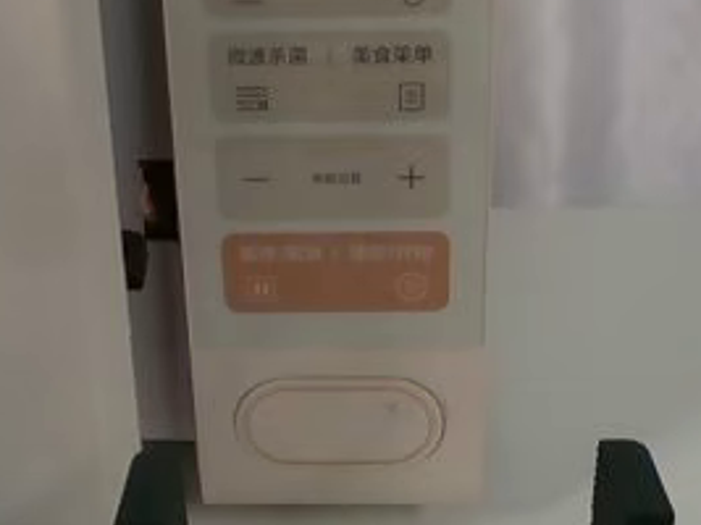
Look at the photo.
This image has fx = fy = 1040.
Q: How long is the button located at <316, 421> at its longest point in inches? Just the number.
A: 2.2
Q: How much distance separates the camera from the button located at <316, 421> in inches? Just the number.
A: 11.2
